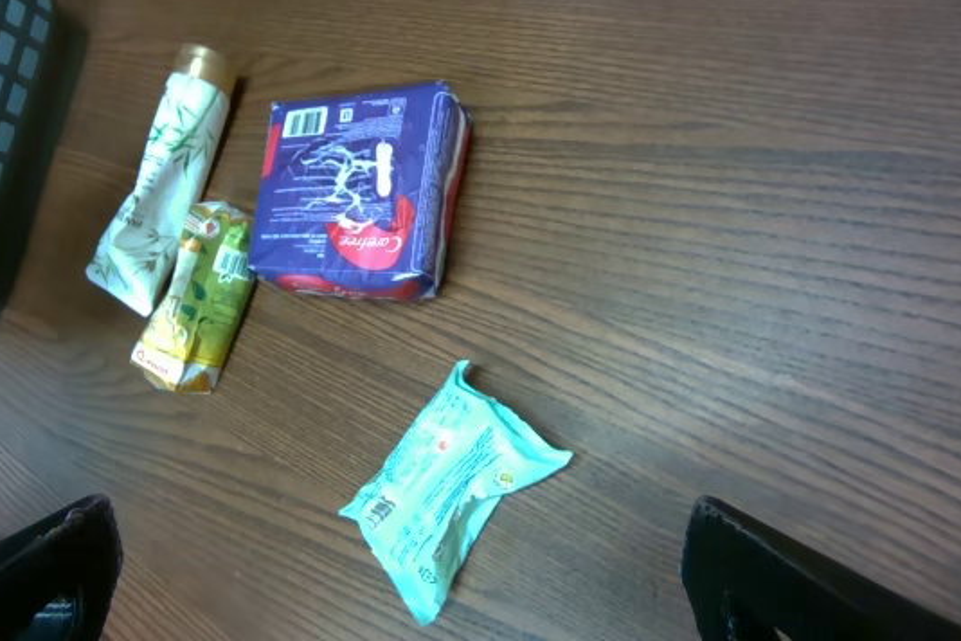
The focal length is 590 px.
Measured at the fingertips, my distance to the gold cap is 17.3 in.
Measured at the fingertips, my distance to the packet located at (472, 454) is 8.8 in.
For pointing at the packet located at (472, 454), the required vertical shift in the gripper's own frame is down.
